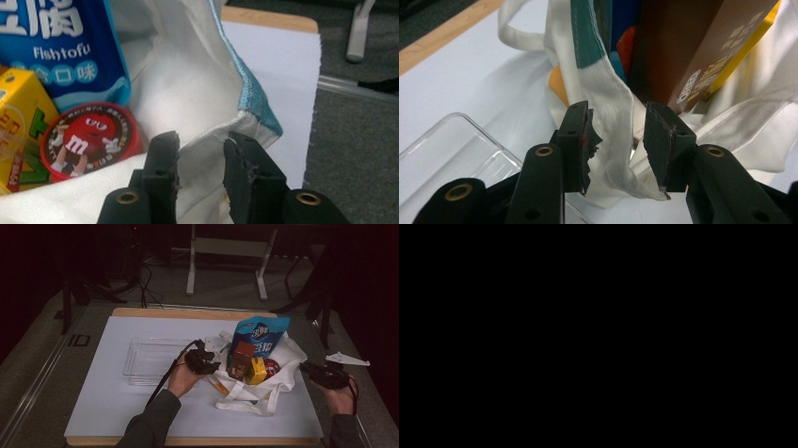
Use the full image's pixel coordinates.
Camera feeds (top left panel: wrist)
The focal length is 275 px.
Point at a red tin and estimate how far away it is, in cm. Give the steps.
Location: (87, 144)
Endpoints: (42, 155), (134, 120)
Size in the image = sqrt((134 - 42)^2 + (155 - 120)^2) = 98 px
Physical size ≈ 6.3 cm
Depth = focal length * physical size / size in the image = 275 * 6.3 / 98 = 17.7 cm
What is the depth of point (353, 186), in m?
0.90
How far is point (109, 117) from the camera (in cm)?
18.8
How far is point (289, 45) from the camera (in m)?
0.34
